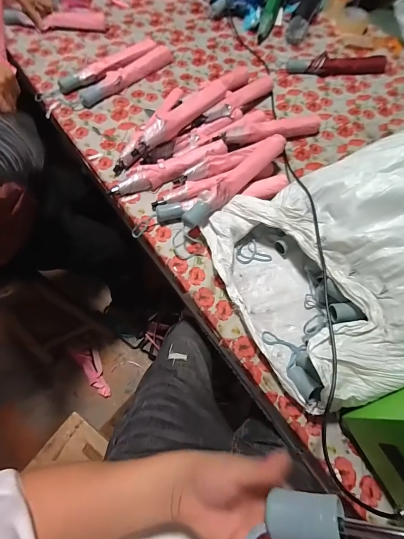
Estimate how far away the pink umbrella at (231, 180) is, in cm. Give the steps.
Edges: (184, 225), (283, 137)
True size: about 31.8 cm
Size in the image = sqrt((283 - 184)^2 + (225 - 137)^2) = 132 px
Focal length: about 290 px
Depth = focal length * true size / size in the image = 290 * 31.8 / 132 = 69.9 cm
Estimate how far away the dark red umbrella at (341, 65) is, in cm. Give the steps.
Edges: (285, 64), (386, 64)
True size: about 34.0 cm
Size in the image = 386 - 285 = 101 px
Depth = focal length * true size / size in the image = 290 * 34.0 / 101 = 97.6 cm
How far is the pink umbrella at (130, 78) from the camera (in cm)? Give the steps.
Edges: (80, 102), (170, 50)
True size: about 31.7 cm
Size in the image = sqrt((170 - 80)^2 + (102 - 50)^2) = 104 px
Depth = focal length * true size / size in the image = 290 * 31.7 / 104 = 88.4 cm
